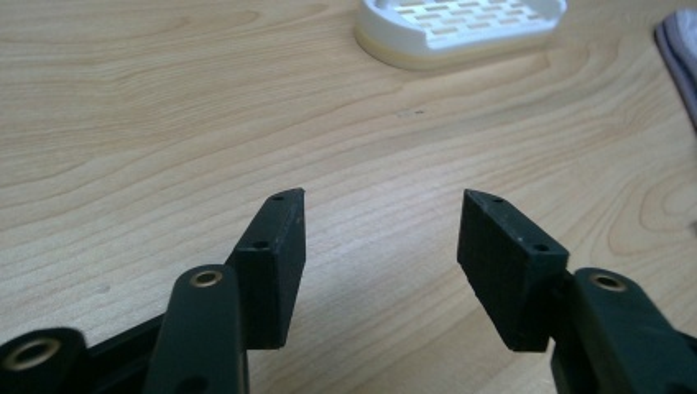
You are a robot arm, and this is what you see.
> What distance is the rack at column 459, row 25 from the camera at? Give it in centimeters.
24.1 cm
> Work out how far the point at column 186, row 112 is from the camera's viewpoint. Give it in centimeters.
16.5 cm
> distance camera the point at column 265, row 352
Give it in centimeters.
11.1 cm
